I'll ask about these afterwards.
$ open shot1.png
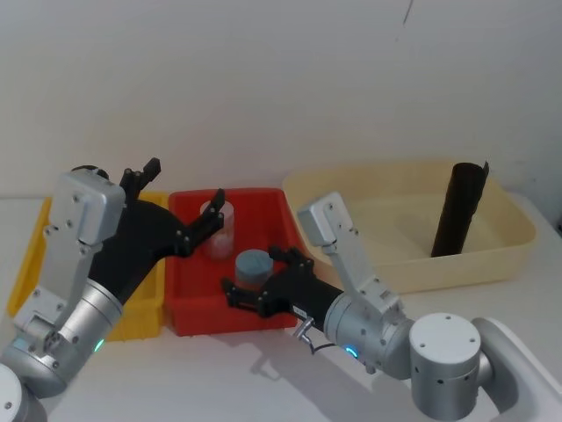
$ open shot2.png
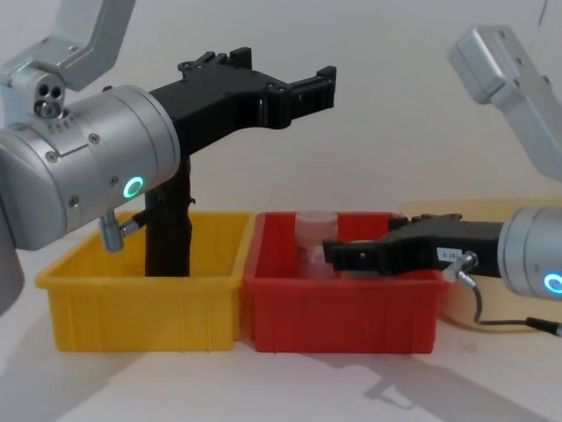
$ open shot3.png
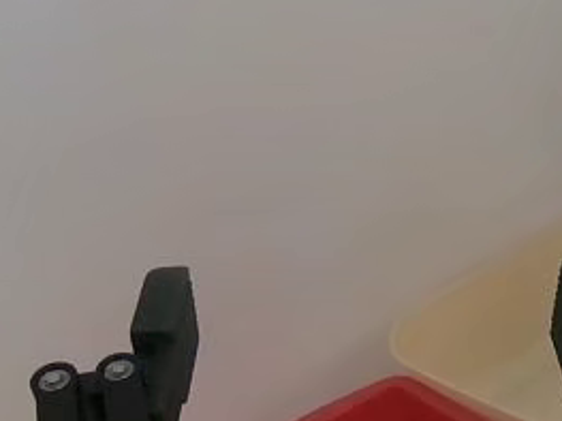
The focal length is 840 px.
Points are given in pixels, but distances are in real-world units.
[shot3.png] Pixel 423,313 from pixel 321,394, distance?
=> 0.081 meters
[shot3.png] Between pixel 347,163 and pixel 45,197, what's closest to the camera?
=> pixel 45,197
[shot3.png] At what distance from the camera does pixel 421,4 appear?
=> 0.484 meters
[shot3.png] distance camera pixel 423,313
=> 0.520 meters
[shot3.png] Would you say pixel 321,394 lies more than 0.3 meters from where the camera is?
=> yes
